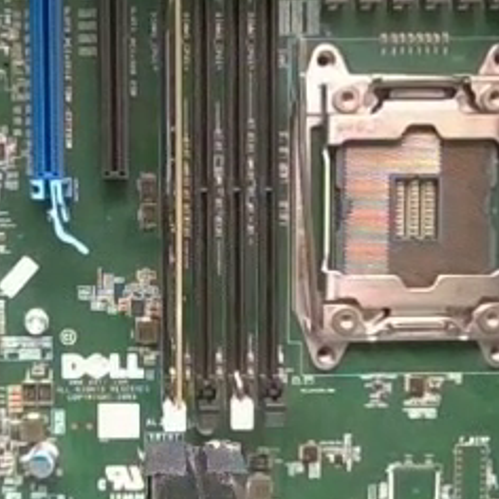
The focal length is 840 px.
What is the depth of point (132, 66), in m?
0.27
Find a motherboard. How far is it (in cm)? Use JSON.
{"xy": [204, 153], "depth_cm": 26.4}
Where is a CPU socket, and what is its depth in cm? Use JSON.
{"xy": [411, 163], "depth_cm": 26.3}
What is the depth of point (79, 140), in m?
0.27
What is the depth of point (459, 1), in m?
0.26
